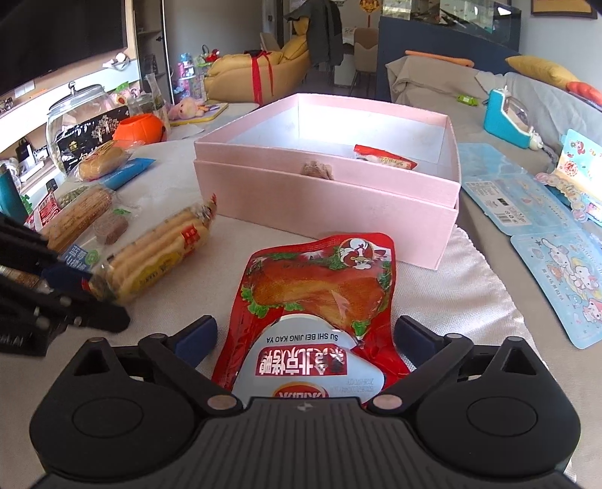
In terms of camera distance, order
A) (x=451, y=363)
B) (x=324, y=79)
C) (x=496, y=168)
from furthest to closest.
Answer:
1. (x=324, y=79)
2. (x=496, y=168)
3. (x=451, y=363)

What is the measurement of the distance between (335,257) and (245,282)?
2.23 inches

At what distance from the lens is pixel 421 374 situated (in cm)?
6.6

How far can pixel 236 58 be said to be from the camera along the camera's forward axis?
1415mm

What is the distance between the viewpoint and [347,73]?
328.9 centimetres

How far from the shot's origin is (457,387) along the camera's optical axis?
55 mm

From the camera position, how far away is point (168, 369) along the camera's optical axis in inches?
2.71

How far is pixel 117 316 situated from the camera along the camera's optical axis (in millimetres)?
141

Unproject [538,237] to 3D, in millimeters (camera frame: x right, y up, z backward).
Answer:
(372, 26, -332)

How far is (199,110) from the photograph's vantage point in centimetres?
90.2

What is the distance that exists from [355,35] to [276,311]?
10.496 feet

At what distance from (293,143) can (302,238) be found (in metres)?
0.19

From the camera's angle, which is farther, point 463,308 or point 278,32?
point 278,32

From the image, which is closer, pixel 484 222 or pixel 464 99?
pixel 484 222

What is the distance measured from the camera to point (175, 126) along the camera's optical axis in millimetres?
876

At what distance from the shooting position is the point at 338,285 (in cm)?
14.0

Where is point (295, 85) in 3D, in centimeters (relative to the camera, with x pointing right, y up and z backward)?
(-7.1, 118.1, -172.7)

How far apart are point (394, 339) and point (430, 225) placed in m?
0.08

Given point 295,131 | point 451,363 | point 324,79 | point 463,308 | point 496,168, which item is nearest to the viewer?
point 451,363

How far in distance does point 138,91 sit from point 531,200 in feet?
3.26

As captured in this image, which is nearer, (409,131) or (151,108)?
(409,131)

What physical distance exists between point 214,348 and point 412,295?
122mm

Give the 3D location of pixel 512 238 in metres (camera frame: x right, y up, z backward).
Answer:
(0.311, 0.023, -0.338)
